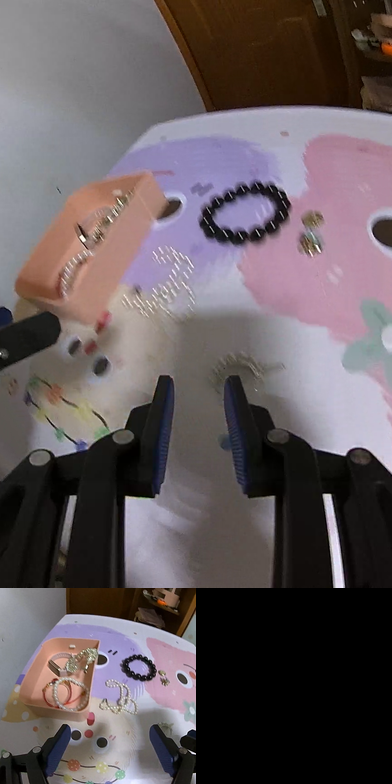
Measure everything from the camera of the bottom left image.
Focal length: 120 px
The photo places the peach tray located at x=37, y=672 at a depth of 23.5 centimeters.
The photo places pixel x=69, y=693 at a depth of 22.4 centimeters.
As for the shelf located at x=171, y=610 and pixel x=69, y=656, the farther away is the shelf located at x=171, y=610.
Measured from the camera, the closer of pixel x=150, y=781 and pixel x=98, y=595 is pixel x=150, y=781.
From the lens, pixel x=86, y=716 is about 18.6 centimeters away.
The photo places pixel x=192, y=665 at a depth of 33.2 centimeters.
